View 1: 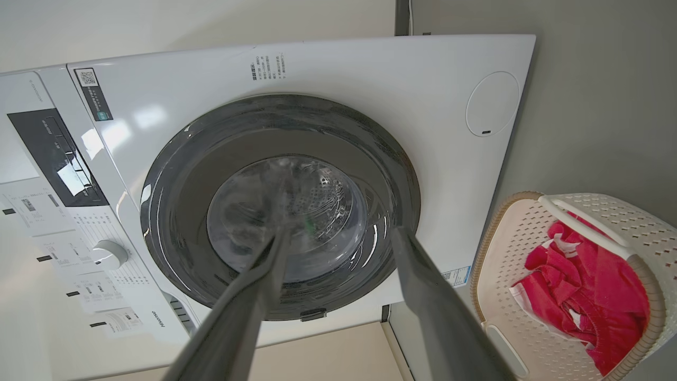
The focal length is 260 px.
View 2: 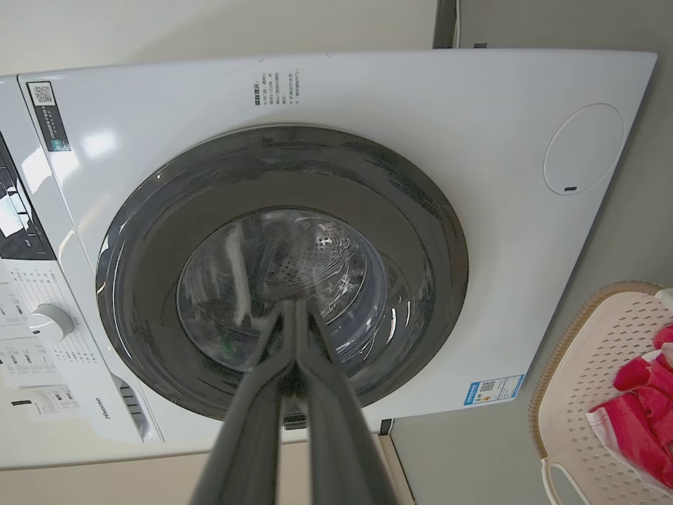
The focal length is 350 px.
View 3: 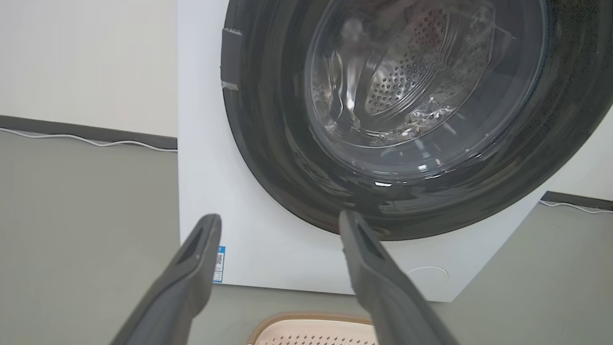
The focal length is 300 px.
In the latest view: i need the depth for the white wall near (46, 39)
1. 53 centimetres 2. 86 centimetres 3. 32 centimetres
2.
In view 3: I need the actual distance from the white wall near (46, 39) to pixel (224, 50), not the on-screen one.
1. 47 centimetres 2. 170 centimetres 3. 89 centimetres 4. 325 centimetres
3.
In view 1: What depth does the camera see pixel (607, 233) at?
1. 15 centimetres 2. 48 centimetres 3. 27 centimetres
3.
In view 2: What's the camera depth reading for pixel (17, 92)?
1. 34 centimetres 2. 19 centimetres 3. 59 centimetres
1.
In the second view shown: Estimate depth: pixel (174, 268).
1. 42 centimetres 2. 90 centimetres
1.
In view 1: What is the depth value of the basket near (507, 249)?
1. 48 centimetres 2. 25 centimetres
1.
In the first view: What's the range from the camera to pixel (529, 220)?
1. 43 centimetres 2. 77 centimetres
1.
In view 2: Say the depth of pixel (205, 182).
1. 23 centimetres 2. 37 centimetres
2.
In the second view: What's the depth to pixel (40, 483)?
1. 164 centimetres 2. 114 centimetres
2.
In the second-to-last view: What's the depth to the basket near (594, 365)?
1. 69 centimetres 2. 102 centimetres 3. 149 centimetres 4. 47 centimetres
4.
